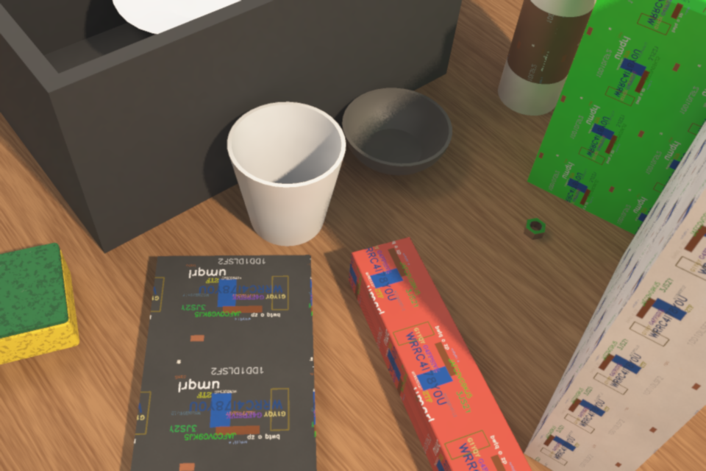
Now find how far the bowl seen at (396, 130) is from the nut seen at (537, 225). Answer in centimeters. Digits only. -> 15.9
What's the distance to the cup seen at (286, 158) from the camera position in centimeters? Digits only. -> 61.3
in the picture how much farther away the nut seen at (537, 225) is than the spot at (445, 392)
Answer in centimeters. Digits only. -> 13.9
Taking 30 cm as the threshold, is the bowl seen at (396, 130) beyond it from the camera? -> yes
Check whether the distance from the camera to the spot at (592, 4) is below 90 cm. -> yes
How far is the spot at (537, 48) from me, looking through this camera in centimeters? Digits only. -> 65.8
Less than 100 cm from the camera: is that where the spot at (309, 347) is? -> yes
